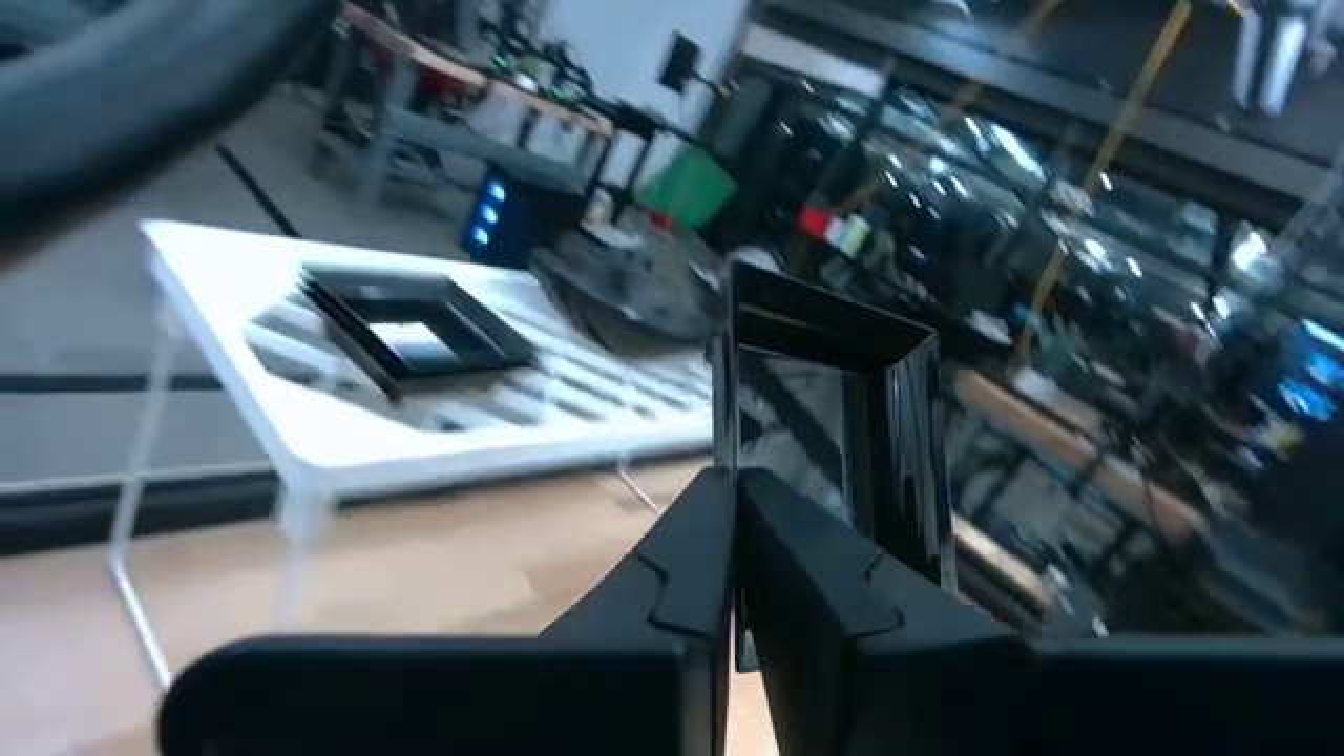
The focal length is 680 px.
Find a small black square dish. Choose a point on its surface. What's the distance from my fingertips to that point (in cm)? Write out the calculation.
Where the fingertips would meet: at (739, 504), depth: about 11.0 cm
Small black square dish: at (423, 337), depth: about 23.9 cm
Ahead = object depth - fingertip depth = 23.9 - 11.0 = 12.9 cm
Right of the fingertips: about -9.9 cm
Down from the fingertips: about -3.6 cm
Distance = sqrt(ahead^2 + right^2 + down^2) = sqrt(12.9^2 + (-9.9)^2 + (-3.6)^2) = 16.7 cm
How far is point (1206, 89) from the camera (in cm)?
342.2
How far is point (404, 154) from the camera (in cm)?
330.6
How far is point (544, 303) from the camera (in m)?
0.358
